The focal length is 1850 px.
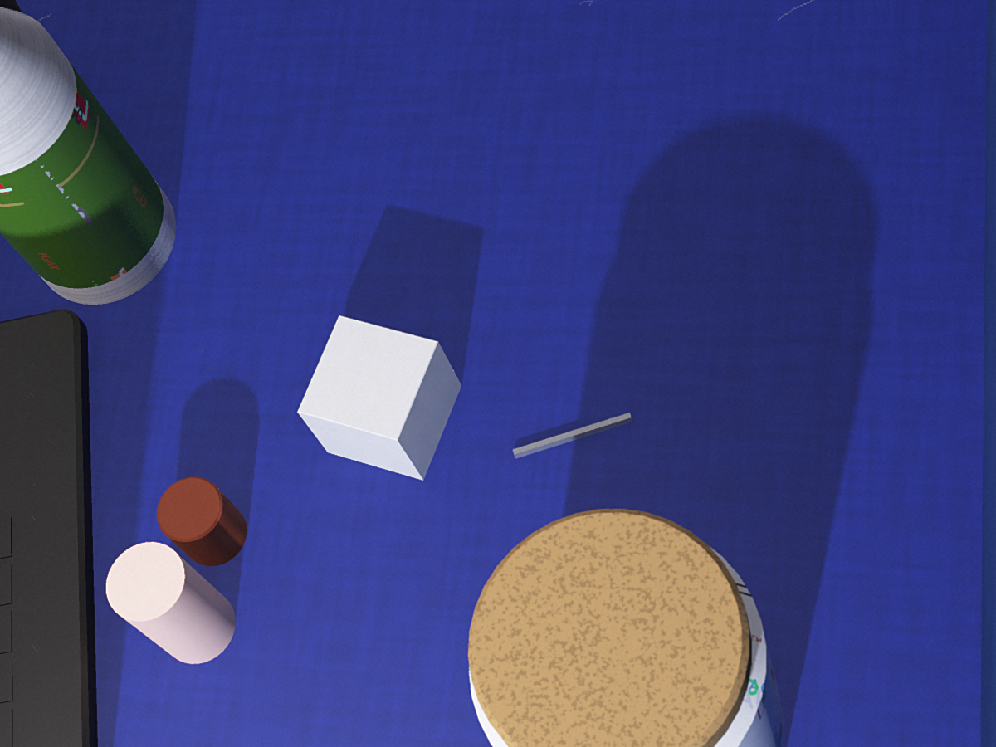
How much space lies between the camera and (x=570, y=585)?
54.7 cm

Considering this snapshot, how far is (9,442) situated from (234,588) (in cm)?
11.2

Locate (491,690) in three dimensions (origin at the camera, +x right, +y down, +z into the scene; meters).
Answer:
(-0.002, 0.092, 0.538)

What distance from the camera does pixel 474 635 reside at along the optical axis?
1.792 feet

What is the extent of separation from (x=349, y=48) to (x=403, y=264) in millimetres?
110

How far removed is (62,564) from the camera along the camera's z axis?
0.70m

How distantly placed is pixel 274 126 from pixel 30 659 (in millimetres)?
243

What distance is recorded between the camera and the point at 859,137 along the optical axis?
724 millimetres

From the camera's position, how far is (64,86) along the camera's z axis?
2.192 feet

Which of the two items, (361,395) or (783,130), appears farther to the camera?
(783,130)

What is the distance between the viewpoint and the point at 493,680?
0.54 metres

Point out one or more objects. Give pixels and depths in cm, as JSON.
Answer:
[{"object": "cylinder", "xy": [202, 521], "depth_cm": 67.9}, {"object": "jar", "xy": [621, 642], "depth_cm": 53.7}]

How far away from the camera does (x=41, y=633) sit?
0.69m

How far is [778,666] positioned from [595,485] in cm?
9.6

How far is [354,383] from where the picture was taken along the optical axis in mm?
678

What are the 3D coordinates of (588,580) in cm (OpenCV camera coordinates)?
(2.7, 6.1, 54.6)

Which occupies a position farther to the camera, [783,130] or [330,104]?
[330,104]

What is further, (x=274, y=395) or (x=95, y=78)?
(x=95, y=78)
